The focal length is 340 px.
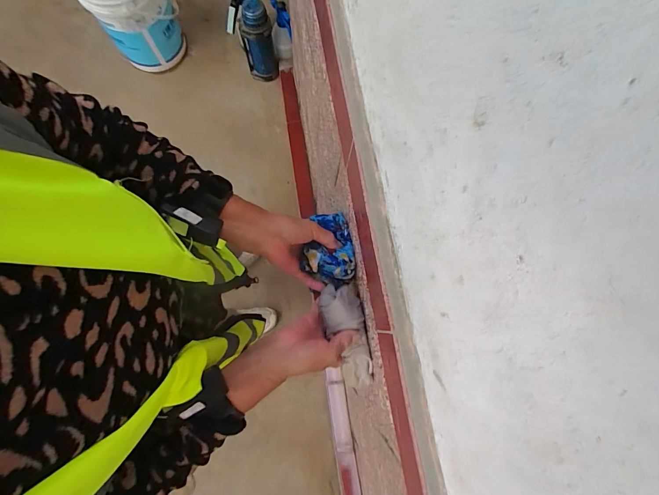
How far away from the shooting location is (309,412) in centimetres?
119.8

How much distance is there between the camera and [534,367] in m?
0.141

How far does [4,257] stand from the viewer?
0.622ft

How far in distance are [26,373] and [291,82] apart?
1.485 m

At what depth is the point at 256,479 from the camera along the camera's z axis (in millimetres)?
1151

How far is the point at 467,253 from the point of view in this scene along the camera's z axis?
18.4cm

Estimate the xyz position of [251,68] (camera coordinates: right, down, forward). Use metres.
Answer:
(-0.349, -0.799, 1.520)

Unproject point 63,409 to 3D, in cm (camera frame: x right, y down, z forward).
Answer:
(-17.7, 10.8, 22.7)

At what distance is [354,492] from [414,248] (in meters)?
1.193

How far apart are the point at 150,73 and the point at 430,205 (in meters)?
1.740

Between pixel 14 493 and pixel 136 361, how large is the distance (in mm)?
103

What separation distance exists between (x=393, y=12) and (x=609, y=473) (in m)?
0.275

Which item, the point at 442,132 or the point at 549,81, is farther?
the point at 442,132

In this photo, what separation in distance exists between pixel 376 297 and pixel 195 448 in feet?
0.858

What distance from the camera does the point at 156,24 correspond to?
52.34 inches

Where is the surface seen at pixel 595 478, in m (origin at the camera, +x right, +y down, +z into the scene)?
(0.092, 0.079, 0.117)

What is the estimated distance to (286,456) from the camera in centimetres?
116.1

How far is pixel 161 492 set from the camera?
0.348 m

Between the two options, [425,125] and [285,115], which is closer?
[425,125]

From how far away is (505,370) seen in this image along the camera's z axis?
0.164 meters

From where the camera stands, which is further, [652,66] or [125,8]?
[125,8]

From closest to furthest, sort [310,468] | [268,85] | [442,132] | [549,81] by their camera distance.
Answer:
[549,81]
[442,132]
[310,468]
[268,85]

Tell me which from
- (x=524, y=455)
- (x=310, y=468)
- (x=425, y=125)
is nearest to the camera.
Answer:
(x=524, y=455)
